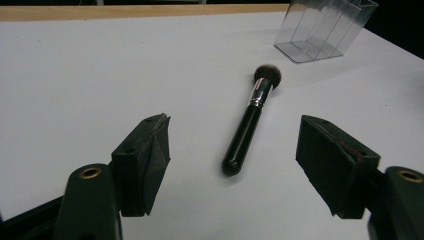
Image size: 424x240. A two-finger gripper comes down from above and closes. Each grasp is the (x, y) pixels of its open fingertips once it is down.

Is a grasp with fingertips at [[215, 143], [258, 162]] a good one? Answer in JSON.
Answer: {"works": false, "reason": "off_balance"}

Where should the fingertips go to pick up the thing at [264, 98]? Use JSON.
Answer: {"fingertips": [[234, 109], [268, 122]]}

